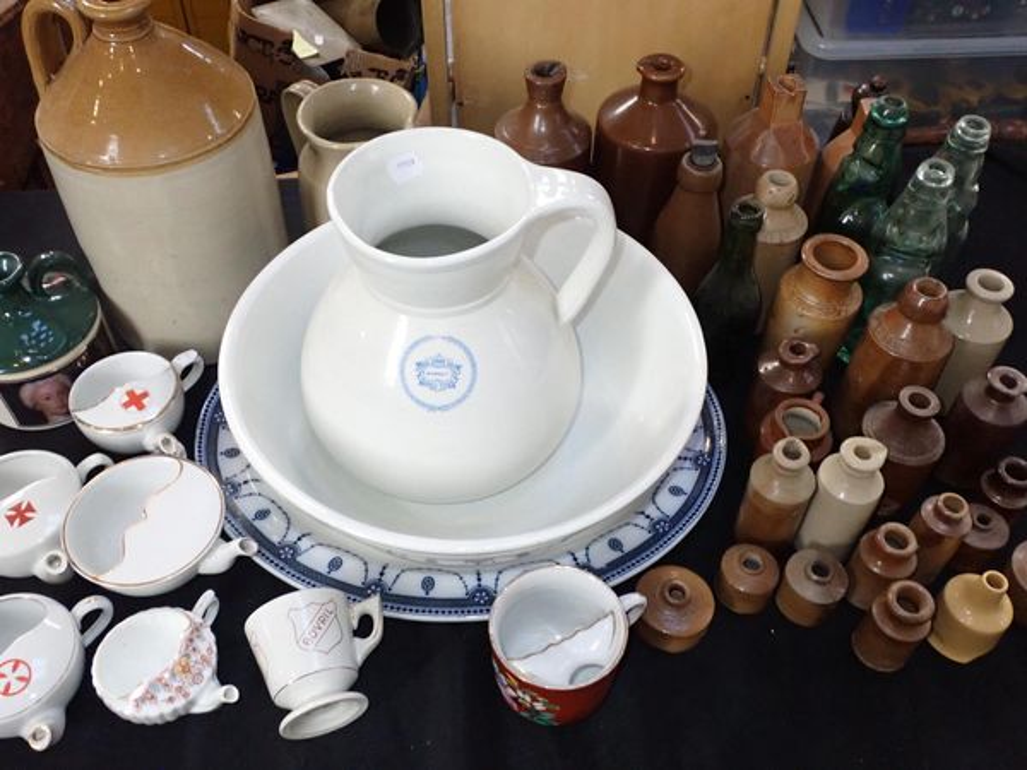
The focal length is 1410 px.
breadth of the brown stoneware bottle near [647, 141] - 0.1 m.
